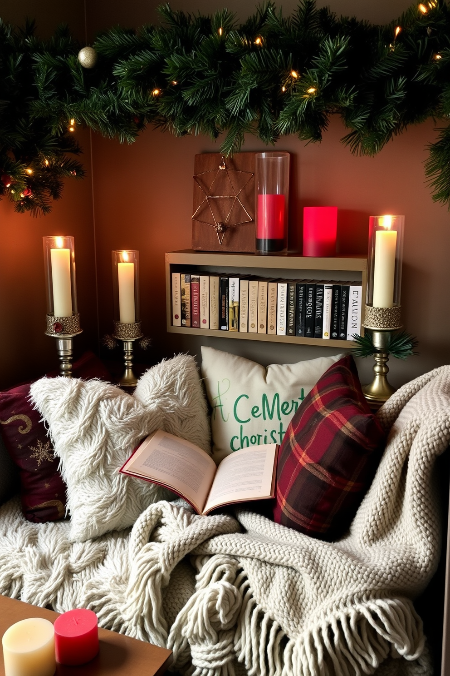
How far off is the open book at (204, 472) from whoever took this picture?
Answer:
approx. 196.0 cm
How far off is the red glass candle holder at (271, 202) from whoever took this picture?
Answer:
approx. 211.0 cm
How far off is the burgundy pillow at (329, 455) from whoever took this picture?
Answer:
approx. 169.1 cm
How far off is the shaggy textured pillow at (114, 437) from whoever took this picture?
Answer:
approx. 189.2 cm
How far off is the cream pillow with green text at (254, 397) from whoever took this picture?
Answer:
approx. 207.7 cm
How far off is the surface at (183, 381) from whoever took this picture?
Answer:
approx. 206.4 cm
